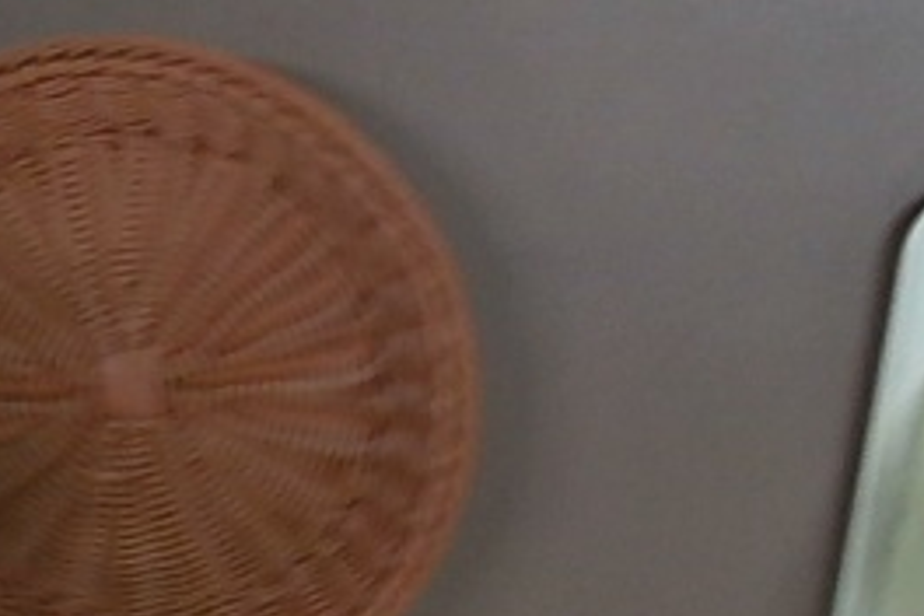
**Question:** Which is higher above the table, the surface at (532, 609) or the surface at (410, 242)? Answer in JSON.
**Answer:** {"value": "surface at (410, 242)"}

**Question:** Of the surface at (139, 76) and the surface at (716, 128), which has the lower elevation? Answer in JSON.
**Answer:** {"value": "surface at (716, 128)"}

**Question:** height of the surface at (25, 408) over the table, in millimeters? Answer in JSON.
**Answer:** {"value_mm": 15}

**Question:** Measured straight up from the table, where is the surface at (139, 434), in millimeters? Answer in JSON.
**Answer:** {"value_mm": 16}

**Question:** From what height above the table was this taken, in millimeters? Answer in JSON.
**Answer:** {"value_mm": 589}

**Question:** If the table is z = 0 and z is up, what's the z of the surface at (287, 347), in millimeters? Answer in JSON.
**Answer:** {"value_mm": 15}

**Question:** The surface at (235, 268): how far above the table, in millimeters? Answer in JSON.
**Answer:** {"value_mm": 15}

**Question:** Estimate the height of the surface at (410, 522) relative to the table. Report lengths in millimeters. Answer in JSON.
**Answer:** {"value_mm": 47}

